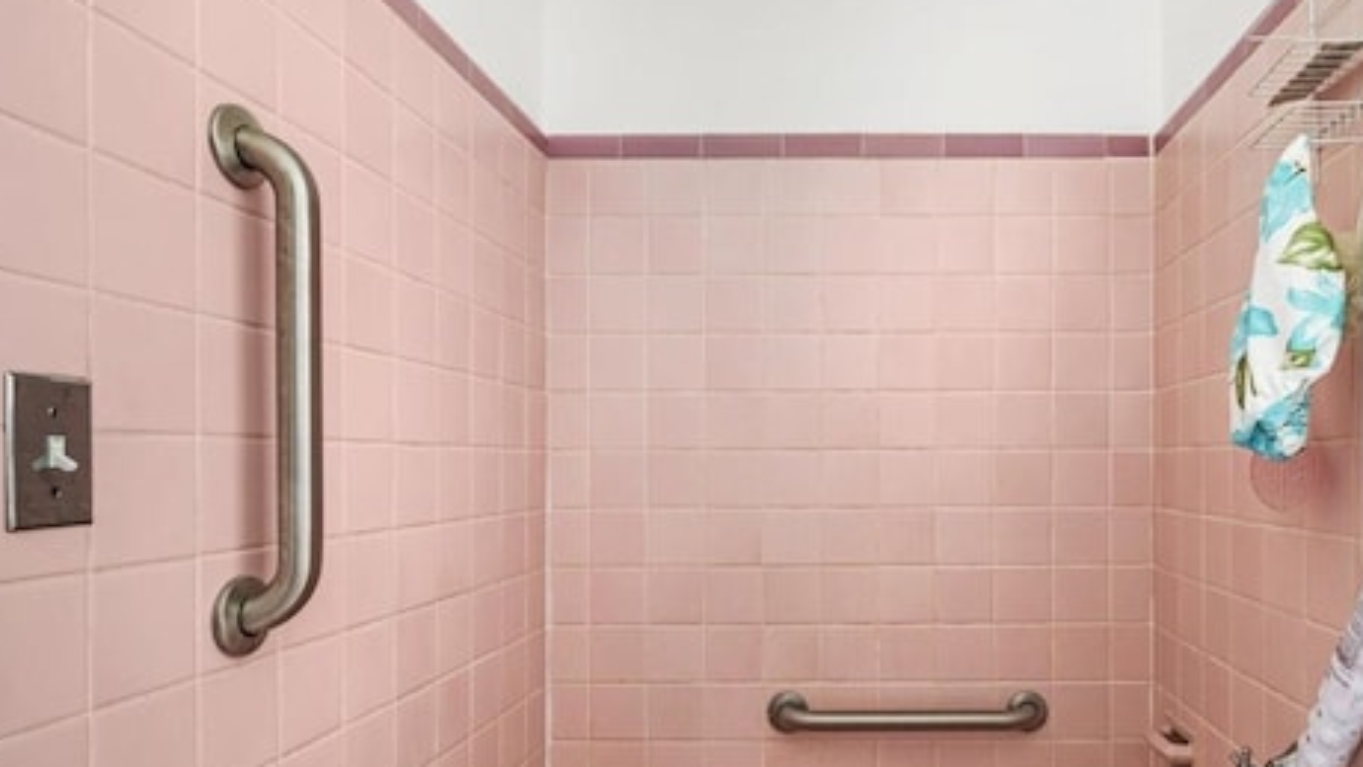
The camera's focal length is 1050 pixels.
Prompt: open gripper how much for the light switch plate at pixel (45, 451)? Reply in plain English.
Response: It's about 0.063 m across.

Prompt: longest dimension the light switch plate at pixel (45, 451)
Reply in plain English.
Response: Estimated 0.108 m.

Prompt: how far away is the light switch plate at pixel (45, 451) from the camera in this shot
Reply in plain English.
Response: It's about 0.749 m away.

